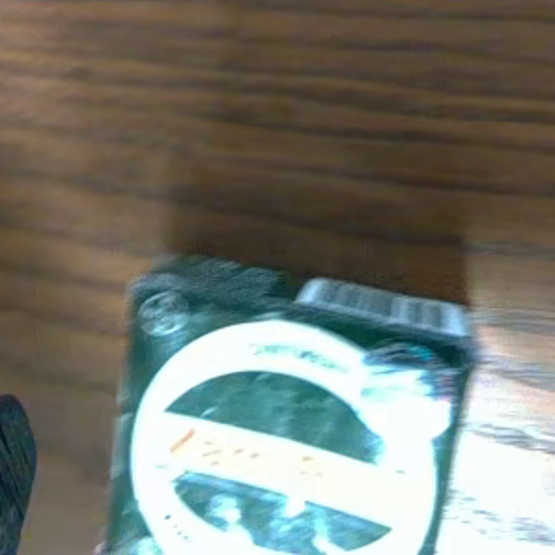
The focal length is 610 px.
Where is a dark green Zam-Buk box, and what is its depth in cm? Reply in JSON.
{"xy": [296, 378], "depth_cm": 10.4}
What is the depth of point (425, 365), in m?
0.100
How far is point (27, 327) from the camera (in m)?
0.142
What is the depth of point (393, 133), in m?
0.123
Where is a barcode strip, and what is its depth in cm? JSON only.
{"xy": [354, 299], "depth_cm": 11.4}
